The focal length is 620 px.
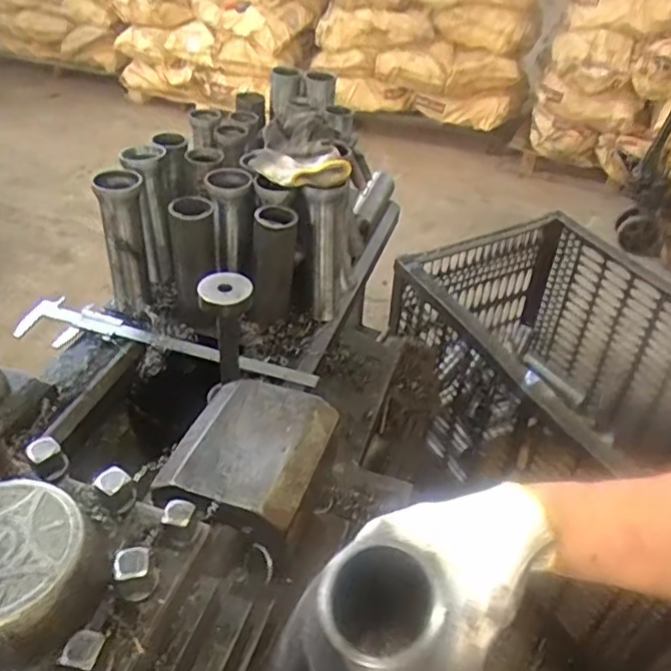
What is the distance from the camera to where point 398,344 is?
1.325 meters

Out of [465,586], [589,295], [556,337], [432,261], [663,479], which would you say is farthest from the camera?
[556,337]

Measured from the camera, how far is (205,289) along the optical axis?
0.613 meters

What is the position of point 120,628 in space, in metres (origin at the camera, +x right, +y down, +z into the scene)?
(-0.111, 0.151, 0.319)

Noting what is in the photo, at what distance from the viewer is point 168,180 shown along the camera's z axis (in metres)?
0.843

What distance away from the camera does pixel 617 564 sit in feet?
1.193

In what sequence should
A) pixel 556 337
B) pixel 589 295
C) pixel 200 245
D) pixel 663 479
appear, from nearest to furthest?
1. pixel 663 479
2. pixel 200 245
3. pixel 589 295
4. pixel 556 337

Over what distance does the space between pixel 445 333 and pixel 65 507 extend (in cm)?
108.9

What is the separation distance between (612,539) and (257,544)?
0.261 meters

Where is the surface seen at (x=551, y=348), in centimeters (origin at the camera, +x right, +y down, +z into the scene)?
(59.8, 3.5, 171.6)

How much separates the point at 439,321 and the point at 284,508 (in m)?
0.889

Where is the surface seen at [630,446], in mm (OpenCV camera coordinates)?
(779, 292, 1637)

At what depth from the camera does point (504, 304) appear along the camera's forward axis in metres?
1.662

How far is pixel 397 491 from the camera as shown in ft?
1.994

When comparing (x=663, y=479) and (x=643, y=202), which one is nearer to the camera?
(x=663, y=479)

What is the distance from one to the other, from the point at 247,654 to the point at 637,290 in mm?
1258

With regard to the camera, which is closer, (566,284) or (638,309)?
(638,309)

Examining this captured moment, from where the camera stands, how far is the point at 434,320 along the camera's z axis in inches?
52.72

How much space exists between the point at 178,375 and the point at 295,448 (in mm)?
349

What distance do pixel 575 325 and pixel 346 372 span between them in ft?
3.154

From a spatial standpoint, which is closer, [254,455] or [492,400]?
[254,455]

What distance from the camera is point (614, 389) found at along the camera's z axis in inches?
63.42

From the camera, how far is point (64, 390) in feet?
2.417
